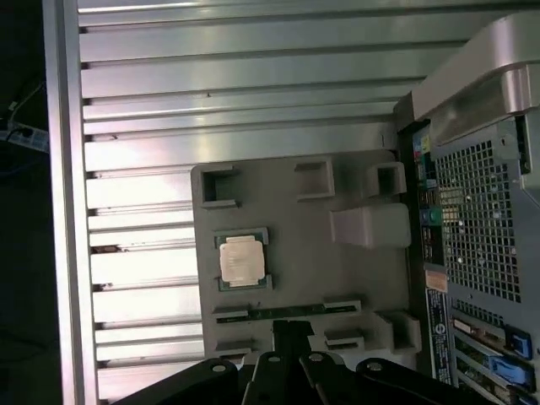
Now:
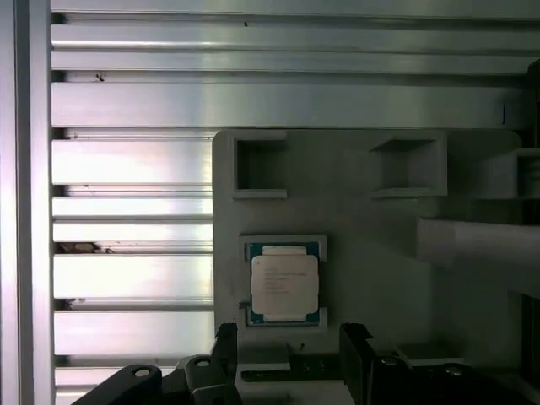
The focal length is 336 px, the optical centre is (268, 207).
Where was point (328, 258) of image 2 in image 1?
[269, 242]
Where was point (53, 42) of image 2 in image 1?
[84, 117]
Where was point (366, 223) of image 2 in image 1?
[294, 218]
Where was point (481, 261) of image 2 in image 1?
[348, 232]
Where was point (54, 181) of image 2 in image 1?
[89, 207]
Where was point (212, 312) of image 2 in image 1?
[197, 285]
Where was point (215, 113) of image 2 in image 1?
[190, 154]
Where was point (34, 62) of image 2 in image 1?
[72, 130]
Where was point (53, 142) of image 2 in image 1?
[87, 181]
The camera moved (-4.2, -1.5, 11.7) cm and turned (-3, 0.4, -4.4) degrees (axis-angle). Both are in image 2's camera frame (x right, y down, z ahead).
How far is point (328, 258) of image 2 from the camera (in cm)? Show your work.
Match in image 1: (269, 242)
Lens distortion: small
Without the rotation = (269, 242) rotated by (3, -0.4, 4.4) degrees = (265, 224)
Parallax in x = 265 - 328 = -63 px
Pixels from centre = 265 - 268 = -3 px
Depth = (focal length * move right - pixels from centre * move ahead) / parallax = (336 * (-4.2) - (-3) * 11.7) / (-63) = (-1411.2 - (-35.1)) / (-63) = -1376.1 / (-63) = 21.8 cm
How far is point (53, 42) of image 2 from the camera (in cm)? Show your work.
Match in image 1: (84, 117)
Lens distortion: small
Without the rotation = (84, 117) rotated by (3, -0.4, 4.4) degrees = (86, 83)
Parallax in y = 83 - 42 = 41 px
Pixels from centre = 83 - 207 = -124 px
Depth = (focal length * move down - pixels from centre * move ahead) / parallax = (336 * (-1.5) - (-124) * 11.7) / 41 = (-504 - (-1450.8)) / 41 = 946.8 / 41 = 23.1 cm
